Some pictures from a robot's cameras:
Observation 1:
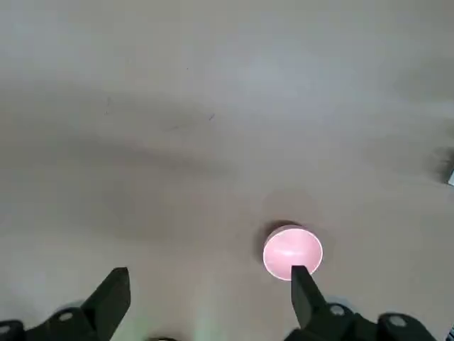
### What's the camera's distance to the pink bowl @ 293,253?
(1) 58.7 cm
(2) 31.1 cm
1

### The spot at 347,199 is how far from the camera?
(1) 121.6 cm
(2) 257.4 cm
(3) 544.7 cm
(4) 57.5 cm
4

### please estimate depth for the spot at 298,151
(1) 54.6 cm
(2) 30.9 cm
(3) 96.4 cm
1

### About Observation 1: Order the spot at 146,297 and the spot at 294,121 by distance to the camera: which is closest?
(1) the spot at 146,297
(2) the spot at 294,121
2

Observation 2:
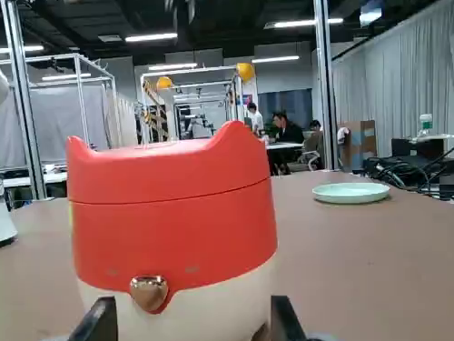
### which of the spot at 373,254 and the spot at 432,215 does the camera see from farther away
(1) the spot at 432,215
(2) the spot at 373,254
1

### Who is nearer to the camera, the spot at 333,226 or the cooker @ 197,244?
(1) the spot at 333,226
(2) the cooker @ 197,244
2

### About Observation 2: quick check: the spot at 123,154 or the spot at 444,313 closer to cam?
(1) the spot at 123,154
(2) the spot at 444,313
1

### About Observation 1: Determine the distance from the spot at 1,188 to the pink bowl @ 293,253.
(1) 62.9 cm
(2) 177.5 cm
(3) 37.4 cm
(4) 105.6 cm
1

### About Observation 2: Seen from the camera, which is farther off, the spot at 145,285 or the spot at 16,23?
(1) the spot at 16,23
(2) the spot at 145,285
1

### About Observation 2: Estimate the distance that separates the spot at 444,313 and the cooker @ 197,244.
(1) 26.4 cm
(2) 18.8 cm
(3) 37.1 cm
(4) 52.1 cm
1

